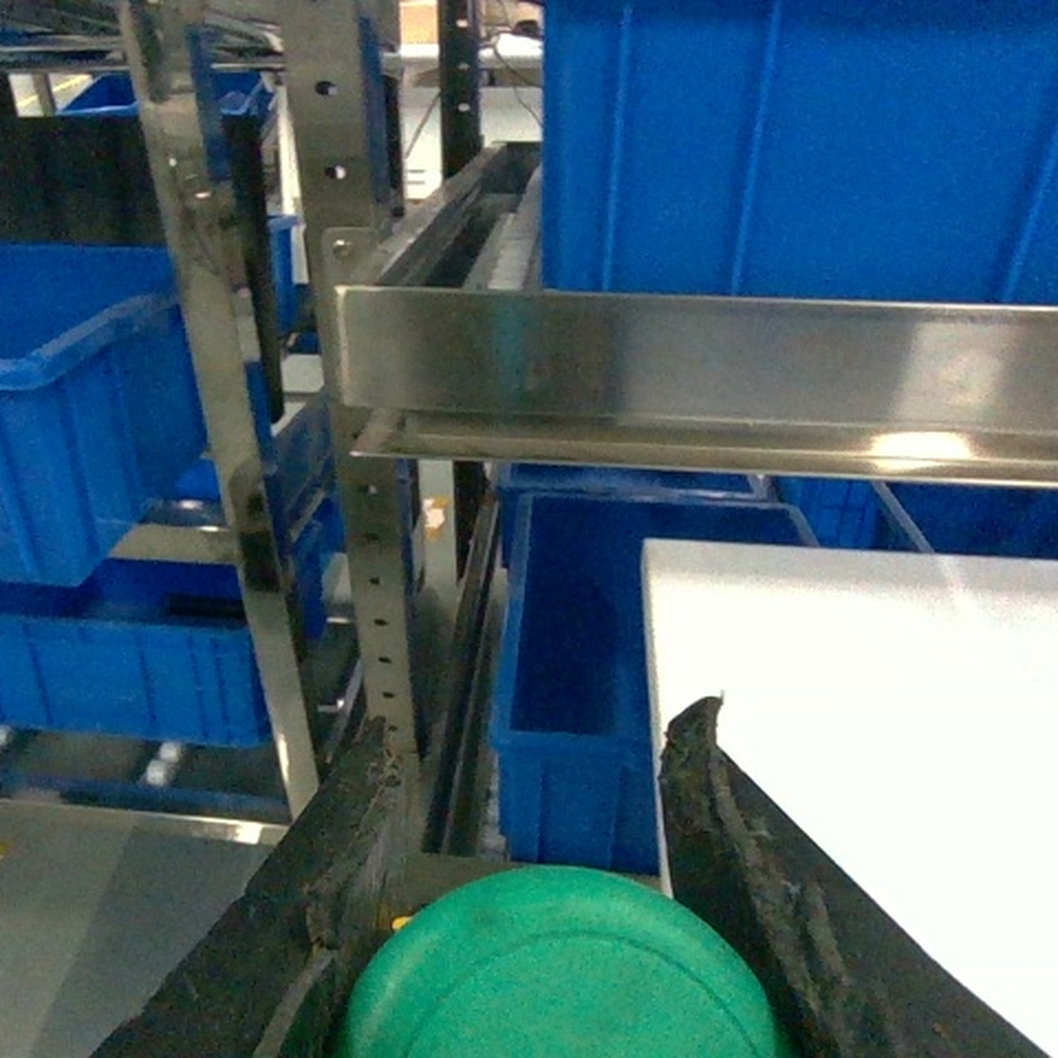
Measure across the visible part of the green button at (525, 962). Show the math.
Physical span ≈ 3.1 cm
Edges: (371, 962), (743, 962)
Apparent span = 743 - 371 = 372 px
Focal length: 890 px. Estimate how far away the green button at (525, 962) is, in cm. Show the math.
Depth = focal length * physical span / apparent span = 890 * 3.1 / 372 = 7.4 cm
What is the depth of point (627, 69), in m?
0.413
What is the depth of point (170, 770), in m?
1.025
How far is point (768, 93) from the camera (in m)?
0.413
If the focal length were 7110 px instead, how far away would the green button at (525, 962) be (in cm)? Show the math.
Depth = focal length * physical span / apparent span = 7110 * 3.1 / 372 = 59.2 cm
